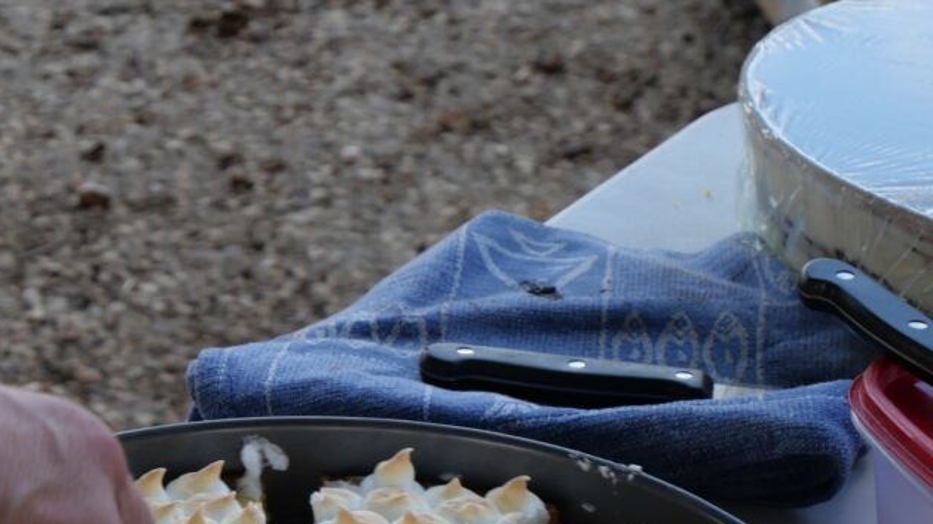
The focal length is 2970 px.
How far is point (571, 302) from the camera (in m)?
1.264
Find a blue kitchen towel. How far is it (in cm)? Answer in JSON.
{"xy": [583, 321], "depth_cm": 126.3}
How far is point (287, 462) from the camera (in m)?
1.166
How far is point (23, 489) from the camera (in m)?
0.827
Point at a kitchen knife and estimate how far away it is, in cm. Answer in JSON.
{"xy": [557, 376], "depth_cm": 119.9}
